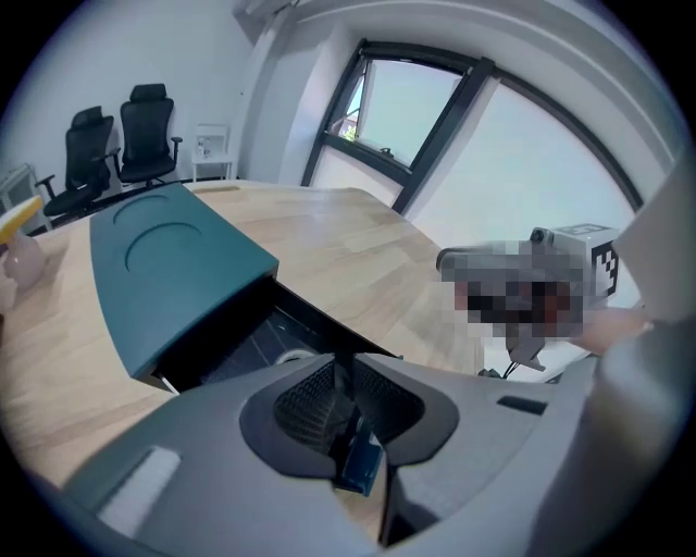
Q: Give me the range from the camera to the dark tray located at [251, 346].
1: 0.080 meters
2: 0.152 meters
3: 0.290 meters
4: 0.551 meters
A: 2
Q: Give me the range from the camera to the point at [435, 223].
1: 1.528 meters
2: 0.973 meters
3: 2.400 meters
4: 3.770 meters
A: 2
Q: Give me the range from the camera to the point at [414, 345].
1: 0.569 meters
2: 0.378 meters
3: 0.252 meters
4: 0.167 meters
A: 3
